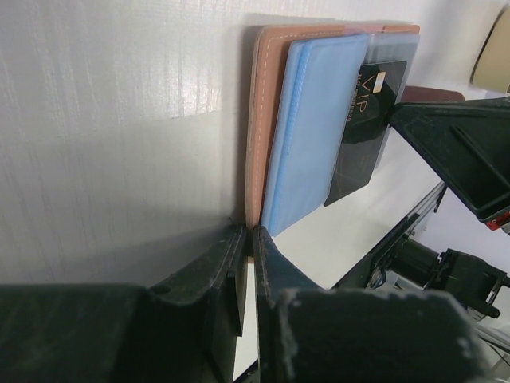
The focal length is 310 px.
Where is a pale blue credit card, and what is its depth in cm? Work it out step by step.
Position in the image: (314, 128)
Edges: (288, 227), (330, 38)
Size in pixels = sqrt((330 - 288)^2 + (227 - 38)^2) = 194 px
Real size ≈ 9.2 cm
Depth = focal length * real size / size in pixels = 310 * 9.2 / 194 = 14.7 cm
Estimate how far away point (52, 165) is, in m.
0.075
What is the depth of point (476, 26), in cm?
31.9
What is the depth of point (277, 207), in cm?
14.8
